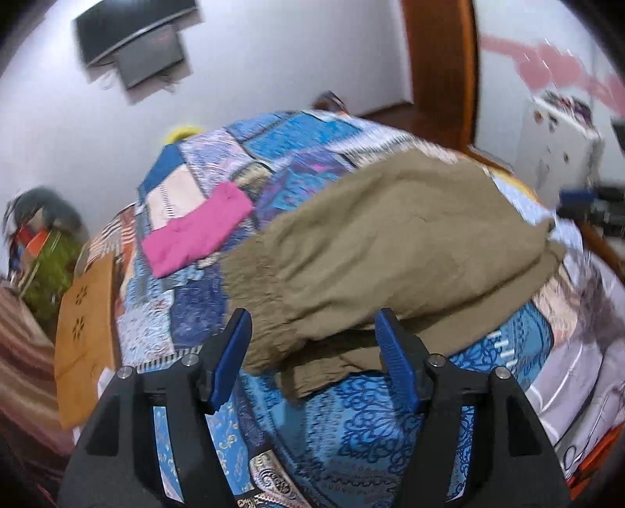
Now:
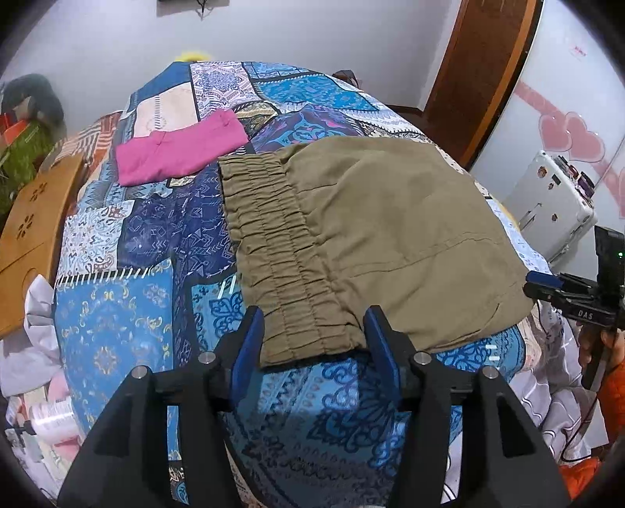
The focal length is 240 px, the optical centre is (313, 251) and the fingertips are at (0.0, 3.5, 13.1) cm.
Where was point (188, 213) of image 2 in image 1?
[221, 293]
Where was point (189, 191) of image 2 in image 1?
[216, 272]
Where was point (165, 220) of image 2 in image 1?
[203, 302]
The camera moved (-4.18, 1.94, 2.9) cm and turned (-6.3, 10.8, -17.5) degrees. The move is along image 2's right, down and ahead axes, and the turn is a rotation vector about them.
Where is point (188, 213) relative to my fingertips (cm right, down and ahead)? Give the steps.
Match in image 1: (221, 293)
Lens distortion: too large to triangulate
Depth by eye ~ 22.8 cm
Right of the camera ~ -13.3 cm
Down from the camera ~ -4.0 cm
From the fingertips = (right, down, depth) - fingertips = (-13.3, -4.0, 22.8) - (0.0, 3.5, 13.1) = (-13.3, -7.5, 9.7) cm
Between the fingers? no
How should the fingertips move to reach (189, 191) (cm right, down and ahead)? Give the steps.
Match in image 1: (216, 272)
Lens distortion: too large to triangulate
Depth by eye ~ 28.8 cm
Right of the camera ~ -16.9 cm
Down from the camera ~ -8.2 cm
From the fingertips = (right, down, depth) - fingertips = (-16.9, -8.2, 28.8) - (0.0, 3.5, 13.1) = (-16.9, -11.7, 15.7) cm
Between the fingers? no
